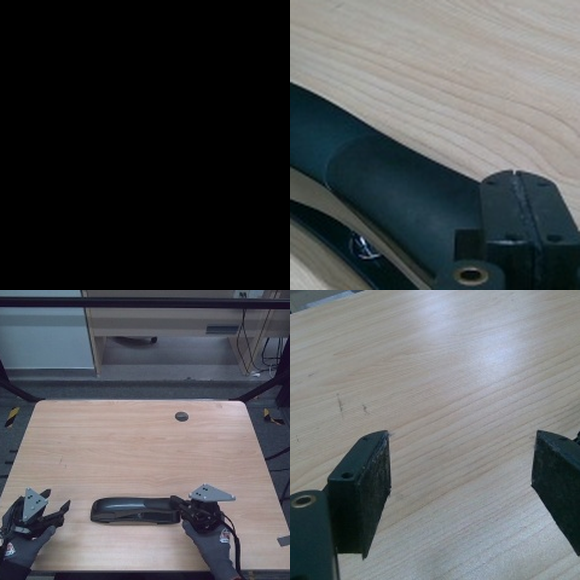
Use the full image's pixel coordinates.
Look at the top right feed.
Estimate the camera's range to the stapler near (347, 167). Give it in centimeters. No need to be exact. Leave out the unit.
17

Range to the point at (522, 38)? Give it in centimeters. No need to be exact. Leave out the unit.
32

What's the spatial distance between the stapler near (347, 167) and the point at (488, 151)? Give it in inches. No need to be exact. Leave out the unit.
4

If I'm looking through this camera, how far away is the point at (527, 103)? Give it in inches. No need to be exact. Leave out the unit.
10

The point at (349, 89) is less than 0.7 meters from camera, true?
yes

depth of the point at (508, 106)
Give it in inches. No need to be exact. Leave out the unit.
10

